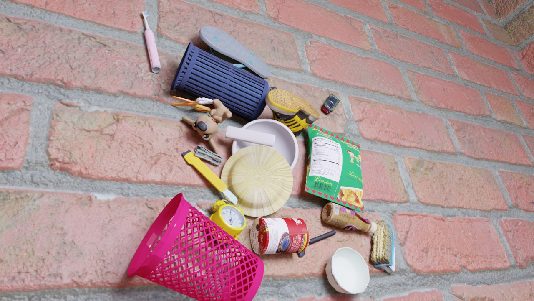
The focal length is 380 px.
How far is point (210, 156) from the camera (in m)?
0.97
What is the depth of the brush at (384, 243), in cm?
110.2
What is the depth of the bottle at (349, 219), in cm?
108.2
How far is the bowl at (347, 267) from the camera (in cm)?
98.2
